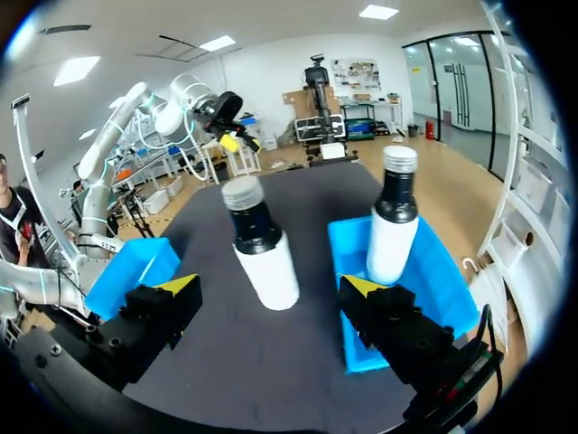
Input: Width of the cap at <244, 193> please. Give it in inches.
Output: 1.5 inches
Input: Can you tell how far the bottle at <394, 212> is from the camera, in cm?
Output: 19.2 centimeters
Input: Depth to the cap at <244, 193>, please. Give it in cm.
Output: 17.7 centimeters
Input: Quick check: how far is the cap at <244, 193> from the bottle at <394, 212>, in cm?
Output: 16.7 centimeters
